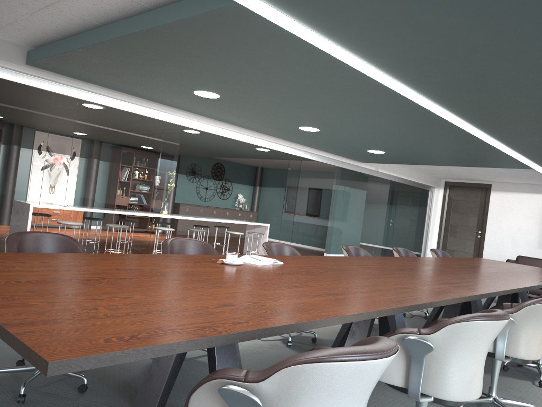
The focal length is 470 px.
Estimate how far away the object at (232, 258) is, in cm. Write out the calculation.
Edge pixels: (217, 260), (243, 263)
Actual size ≈ 14.8 cm
Apparent size = sqrt((243 - 217)^2 + (263 - 260)^2) = 26 px
Distance = focal length * actual size / apparent size = 470 * 14.8 / 26 = 267.5 cm
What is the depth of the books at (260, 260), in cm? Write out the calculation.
Edge pixels: (238, 257), (283, 263)
Actual size ≈ 28.3 cm
Apparent size = sqrt((283 - 238)^2 + (263 - 257)^2) = 45 px
Distance = focal length * actual size / apparent size = 470 * 28.3 / 45 = 295.6 cm
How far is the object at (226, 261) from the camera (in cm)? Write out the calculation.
Edge pixels: (216, 261), (238, 263)
Actual size ≈ 12.6 cm
Apparent size = sqrt((238 - 216)^2 + (263 - 261)^2) = 22 px
Distance = focal length * actual size / apparent size = 470 * 12.6 / 22 = 269.2 cm
